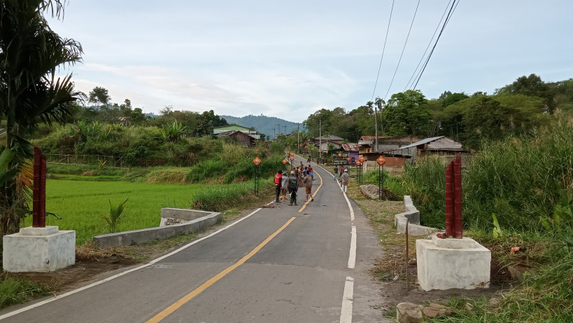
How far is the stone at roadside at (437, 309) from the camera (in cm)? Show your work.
Edges: (422, 310), (452, 311)
Real size ≈ 34.5 cm
Apparent size = √((452 − 422)² + (311 − 310)²) = 30 px
Focal length ≈ 420 px
Depth = focal length × real size ÷ apparent size = 420 × 34.5 ÷ 30 = 483.0 cm
